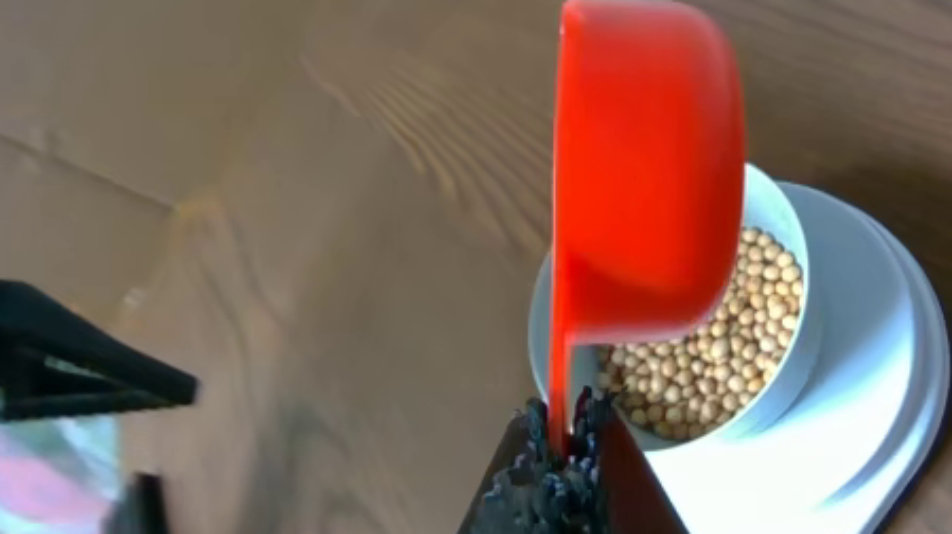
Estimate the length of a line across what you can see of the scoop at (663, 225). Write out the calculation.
Real size: about 2.7 cm
Edges: (554, 224), (739, 227)
Apparent size = sqrt((739 - 554)^2 + (227 - 224)^2) = 185 px
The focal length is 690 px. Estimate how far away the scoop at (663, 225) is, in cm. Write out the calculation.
Distance from the camera = focal length * real size / apparent size = 690 * 2.7 / 185 = 10.1 cm
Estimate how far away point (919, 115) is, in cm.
30.5
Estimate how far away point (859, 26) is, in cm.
34.7
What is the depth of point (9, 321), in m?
0.245
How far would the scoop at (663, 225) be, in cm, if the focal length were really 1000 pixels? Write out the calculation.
Distance from the camera = focal length * real size / apparent size = 1000 * 2.7 / 185 = 14.6 cm
